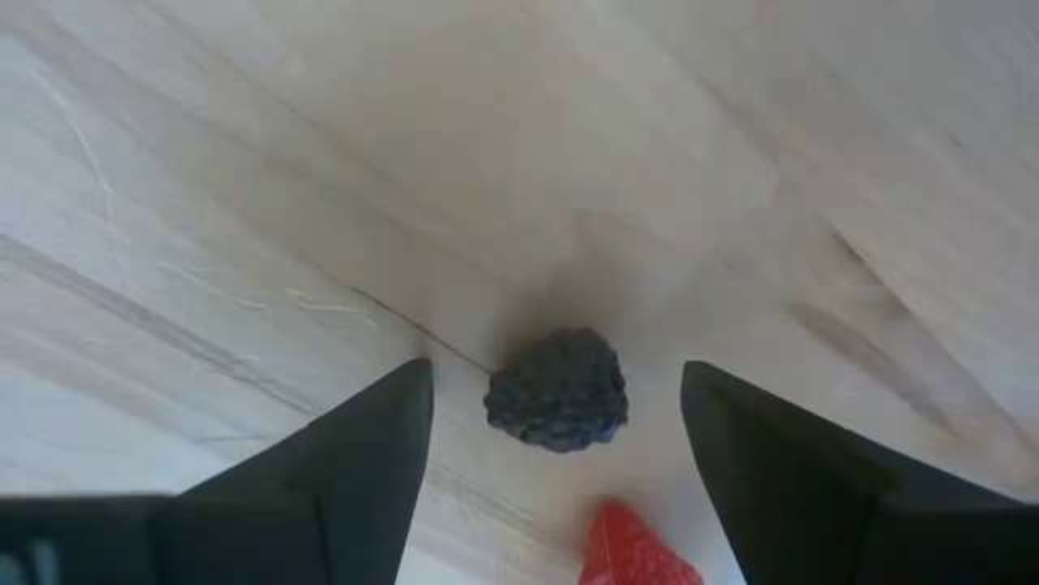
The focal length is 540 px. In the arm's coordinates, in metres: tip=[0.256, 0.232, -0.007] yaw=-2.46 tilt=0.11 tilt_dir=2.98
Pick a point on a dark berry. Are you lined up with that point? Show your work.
Dark berry: pixel (556, 390)
Going straight down, the gripper lands at: (570, 383)
Offset right in the image ≈ -0.004 m
Offset up in the image ≈ 0.005 m
Image right, in the arm's axes = (cos(yaw), sin(yaw)) = (cos(-2.46), sin(-2.46)) = (-0.777, -0.630)
Image up, in the arm's axes = (-sin(yaw), cos(yaw)) = (0.630, -0.777)
Move = offset right × image right + offset up × image up = -0.004 × (-0.777, -0.630) + 0.005 × (0.630, -0.777) = (0.006, -0.001) m
New position = tip + move = (0.256, 0.232) + (0.006, -0.001) = (0.262, 0.231) m
Length of the move = √(0.006² + (-0.001)²) = 0.006 m
Lined up (within 0.02 m)? 0.006 < 0.02, so yes
